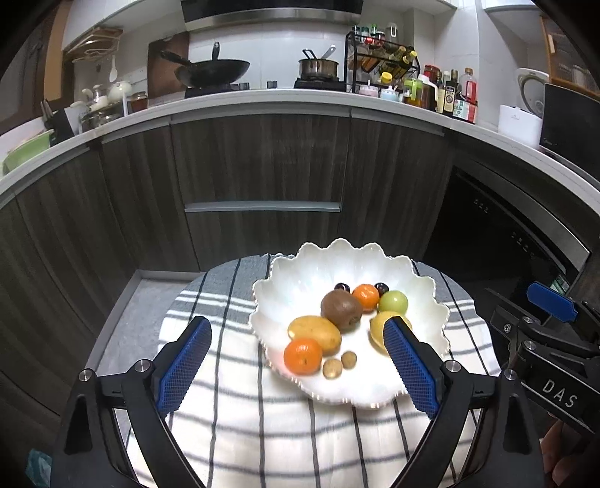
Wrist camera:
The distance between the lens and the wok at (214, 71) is 62.9 cm.
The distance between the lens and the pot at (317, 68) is 68.0 cm.
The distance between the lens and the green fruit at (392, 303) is 31.9 cm.
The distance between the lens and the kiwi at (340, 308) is 31.0 cm.
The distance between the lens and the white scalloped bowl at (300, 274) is 38.3 cm.
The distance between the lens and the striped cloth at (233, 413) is 22.9 cm.
